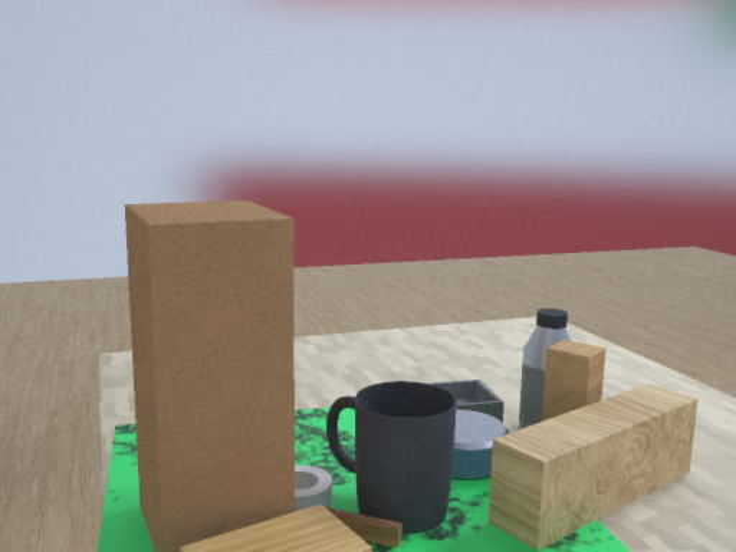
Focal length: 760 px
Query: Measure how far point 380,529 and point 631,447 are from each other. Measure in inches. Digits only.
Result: 8.6
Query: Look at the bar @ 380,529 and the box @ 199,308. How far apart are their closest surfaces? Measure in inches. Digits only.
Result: 1.1
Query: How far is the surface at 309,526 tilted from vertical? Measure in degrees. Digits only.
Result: 90
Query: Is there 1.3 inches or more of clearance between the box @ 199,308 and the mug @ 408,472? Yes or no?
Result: Yes
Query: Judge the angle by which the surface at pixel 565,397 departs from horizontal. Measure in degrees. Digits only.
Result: 90
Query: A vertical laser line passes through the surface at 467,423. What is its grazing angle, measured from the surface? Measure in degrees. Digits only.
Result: 90
